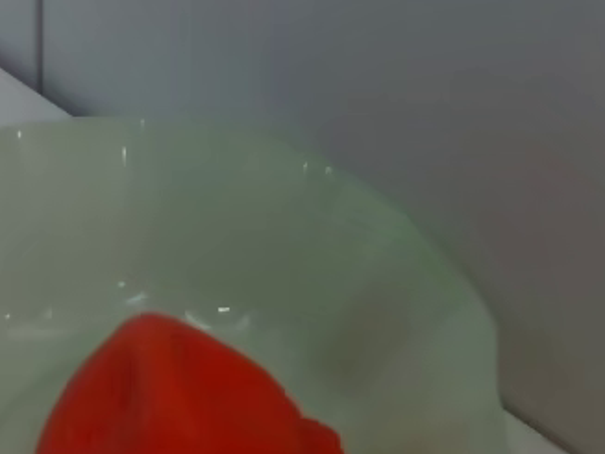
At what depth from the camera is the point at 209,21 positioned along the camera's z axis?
1.333 feet

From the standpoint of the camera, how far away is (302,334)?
0.391 meters

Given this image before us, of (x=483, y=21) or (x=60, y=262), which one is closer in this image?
(x=483, y=21)

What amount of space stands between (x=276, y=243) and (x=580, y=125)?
122 millimetres

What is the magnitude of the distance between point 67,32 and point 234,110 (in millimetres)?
89

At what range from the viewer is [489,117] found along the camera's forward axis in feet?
1.114

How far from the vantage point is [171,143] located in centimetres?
39.4

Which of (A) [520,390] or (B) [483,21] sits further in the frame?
(A) [520,390]

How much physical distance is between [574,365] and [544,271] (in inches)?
1.42

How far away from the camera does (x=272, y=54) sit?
0.393 metres

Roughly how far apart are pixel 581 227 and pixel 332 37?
4.09 inches

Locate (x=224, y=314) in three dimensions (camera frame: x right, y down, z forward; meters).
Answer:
(-0.027, 0.031, 0.402)

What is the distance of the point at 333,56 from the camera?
373mm

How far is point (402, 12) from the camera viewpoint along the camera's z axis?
0.344 metres

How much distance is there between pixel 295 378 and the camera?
38.8cm

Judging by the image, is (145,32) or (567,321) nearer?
(567,321)

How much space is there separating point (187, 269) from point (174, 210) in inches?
0.85

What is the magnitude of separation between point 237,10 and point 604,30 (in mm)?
144

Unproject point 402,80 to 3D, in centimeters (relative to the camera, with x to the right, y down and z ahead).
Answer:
(3.2, -4.7, 35.7)

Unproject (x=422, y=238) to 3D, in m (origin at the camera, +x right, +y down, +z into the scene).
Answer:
(0.040, 0.004, 0.371)

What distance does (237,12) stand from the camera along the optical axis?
0.395m
